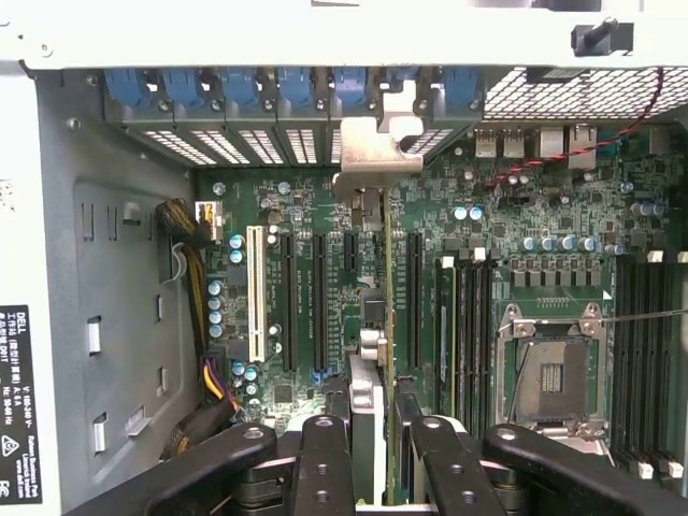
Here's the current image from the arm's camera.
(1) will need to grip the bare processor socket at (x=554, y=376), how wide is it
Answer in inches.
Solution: Around 1.8 in, I'd say.
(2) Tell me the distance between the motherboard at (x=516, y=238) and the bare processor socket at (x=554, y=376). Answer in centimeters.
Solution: approx 9.8 cm
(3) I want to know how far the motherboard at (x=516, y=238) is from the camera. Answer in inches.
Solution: I'd estimate 11.1 in.
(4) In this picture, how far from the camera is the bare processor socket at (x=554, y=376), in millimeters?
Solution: 285 mm, roughly.
